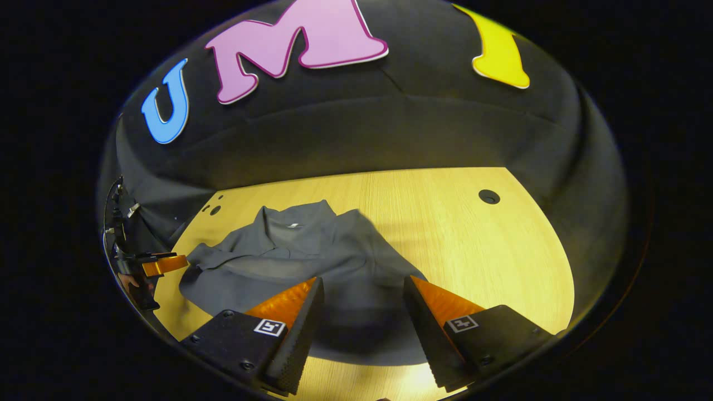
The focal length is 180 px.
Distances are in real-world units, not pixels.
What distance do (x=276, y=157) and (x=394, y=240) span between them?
394 millimetres

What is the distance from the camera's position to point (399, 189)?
430mm

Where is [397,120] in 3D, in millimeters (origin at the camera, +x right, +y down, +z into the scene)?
(87, -210, 342)

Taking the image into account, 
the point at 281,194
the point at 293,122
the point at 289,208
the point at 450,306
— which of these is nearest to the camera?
the point at 450,306

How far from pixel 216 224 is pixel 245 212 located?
0.133 meters

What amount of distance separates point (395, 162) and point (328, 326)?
446 millimetres

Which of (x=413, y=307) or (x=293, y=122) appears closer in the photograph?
(x=413, y=307)

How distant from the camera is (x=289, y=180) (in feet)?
1.784

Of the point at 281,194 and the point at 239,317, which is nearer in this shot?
the point at 239,317

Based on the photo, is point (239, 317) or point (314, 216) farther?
point (314, 216)

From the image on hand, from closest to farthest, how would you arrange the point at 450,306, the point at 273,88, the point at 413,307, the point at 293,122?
the point at 450,306 → the point at 413,307 → the point at 273,88 → the point at 293,122

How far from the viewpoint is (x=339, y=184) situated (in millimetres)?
487

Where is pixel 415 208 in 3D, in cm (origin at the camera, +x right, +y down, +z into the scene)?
(12.6, 0.8, 37.2)

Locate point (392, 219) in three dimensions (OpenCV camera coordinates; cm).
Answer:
(7.2, 3.3, 36.1)

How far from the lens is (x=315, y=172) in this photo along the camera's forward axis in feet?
1.685

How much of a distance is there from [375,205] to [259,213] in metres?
0.294

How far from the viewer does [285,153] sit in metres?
0.439

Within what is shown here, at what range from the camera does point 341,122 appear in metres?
0.355

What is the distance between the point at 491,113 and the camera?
0.273m

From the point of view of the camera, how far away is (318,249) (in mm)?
324

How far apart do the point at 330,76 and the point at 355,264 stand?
0.383 metres

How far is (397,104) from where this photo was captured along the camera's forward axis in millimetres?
306

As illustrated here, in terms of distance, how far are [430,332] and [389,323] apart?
14.6cm
